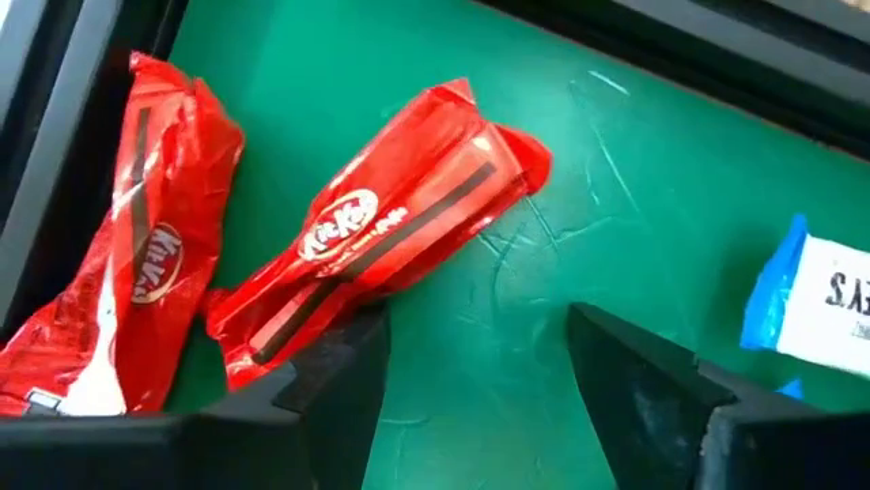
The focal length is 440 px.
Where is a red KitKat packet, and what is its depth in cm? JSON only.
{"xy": [374, 223], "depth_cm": 8.8}
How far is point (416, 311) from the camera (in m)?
0.107
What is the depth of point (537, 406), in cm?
10.9
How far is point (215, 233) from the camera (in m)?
0.096
